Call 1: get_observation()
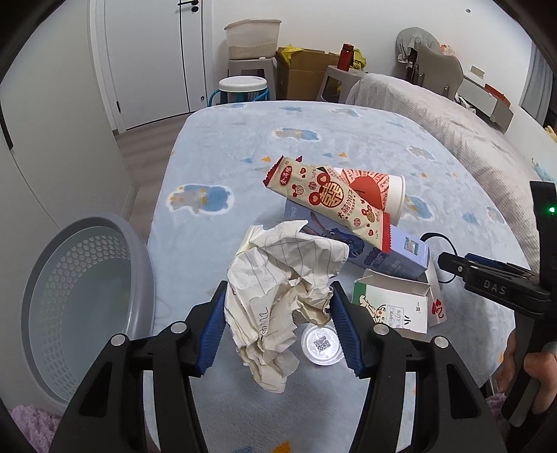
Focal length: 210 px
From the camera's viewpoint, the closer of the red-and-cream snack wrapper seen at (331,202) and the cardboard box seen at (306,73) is the red-and-cream snack wrapper.
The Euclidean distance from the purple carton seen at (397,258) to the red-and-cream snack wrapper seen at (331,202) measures 3.2 inches.
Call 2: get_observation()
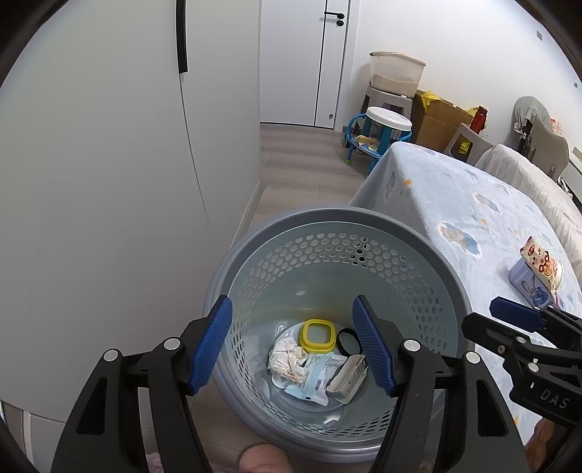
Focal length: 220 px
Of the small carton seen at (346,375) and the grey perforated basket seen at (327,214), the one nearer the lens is the grey perforated basket.
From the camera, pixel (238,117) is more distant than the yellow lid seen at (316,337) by 6.8 inches.
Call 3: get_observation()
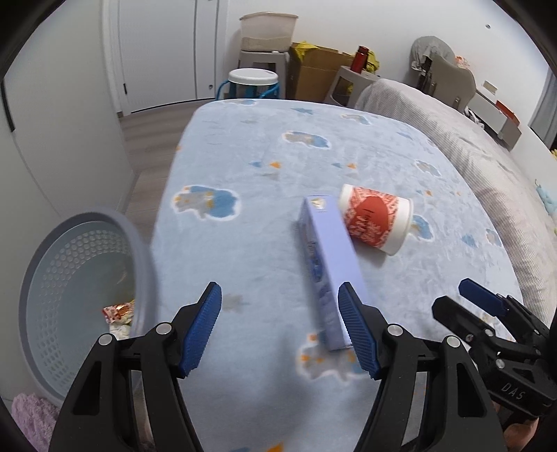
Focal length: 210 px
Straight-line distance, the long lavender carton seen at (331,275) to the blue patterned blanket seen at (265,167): 7.7 inches.
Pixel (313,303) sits 7.8 inches from the camera.
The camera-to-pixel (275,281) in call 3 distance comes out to 8.2 inches.
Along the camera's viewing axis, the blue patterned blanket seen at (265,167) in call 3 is 11.8 inches out.
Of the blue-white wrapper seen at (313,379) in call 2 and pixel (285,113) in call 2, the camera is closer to the blue-white wrapper seen at (313,379) in call 2.
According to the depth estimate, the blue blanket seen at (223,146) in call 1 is 13.0 inches from the camera.
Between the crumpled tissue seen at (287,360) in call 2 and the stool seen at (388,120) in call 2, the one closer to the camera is the crumpled tissue.
